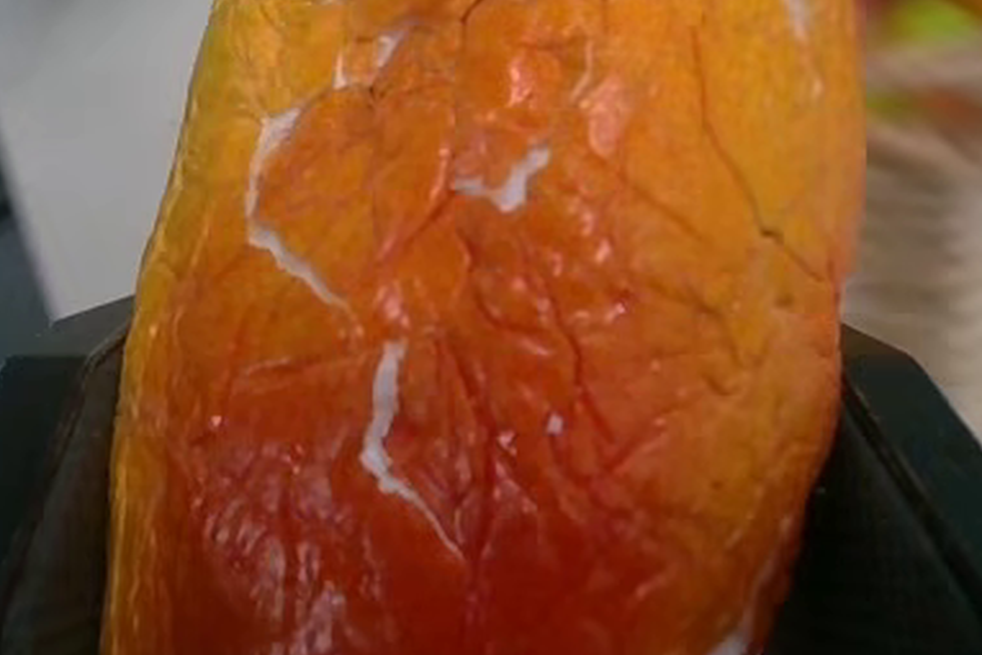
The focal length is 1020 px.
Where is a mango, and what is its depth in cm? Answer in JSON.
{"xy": [484, 373], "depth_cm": 5.7}
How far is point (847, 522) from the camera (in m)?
0.067
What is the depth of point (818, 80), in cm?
6.5
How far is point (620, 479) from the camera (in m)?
0.058
